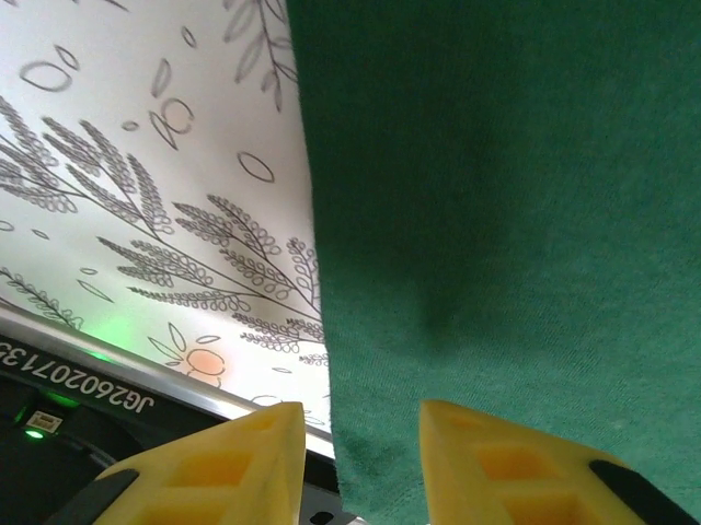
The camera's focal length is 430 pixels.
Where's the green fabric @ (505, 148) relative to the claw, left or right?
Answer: right
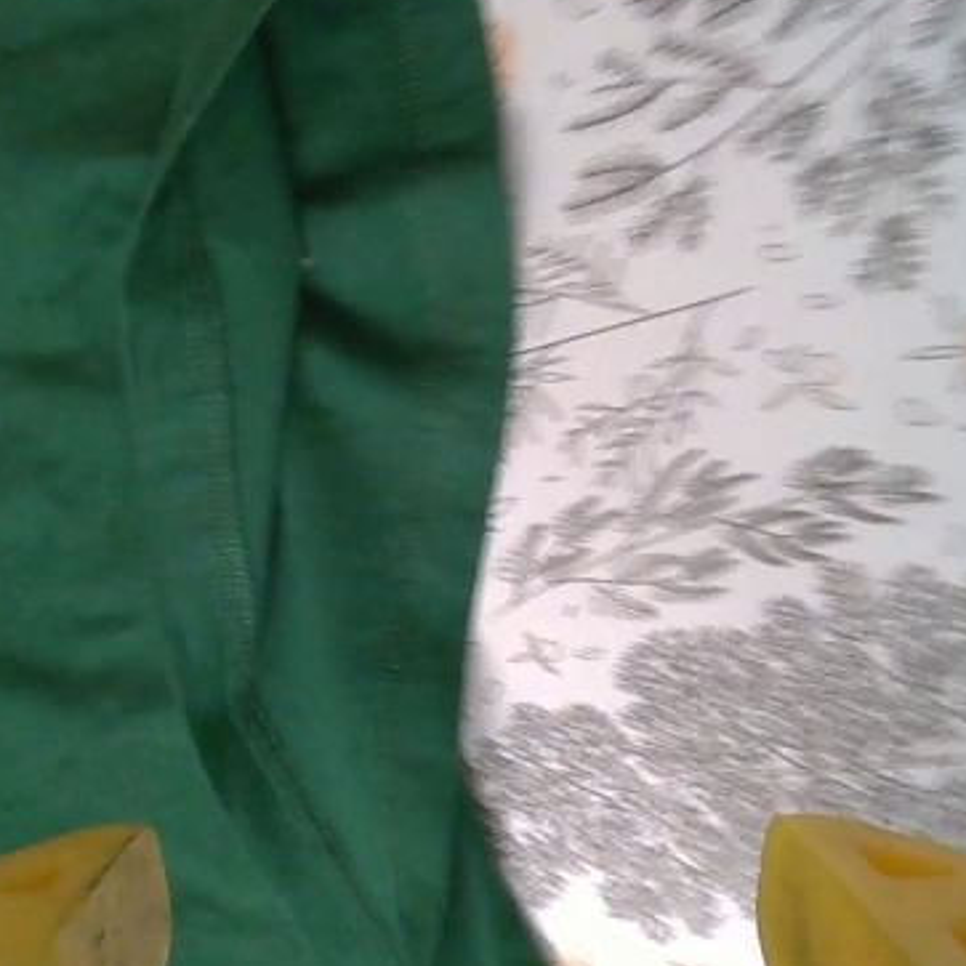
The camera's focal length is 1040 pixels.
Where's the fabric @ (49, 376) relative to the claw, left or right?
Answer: left
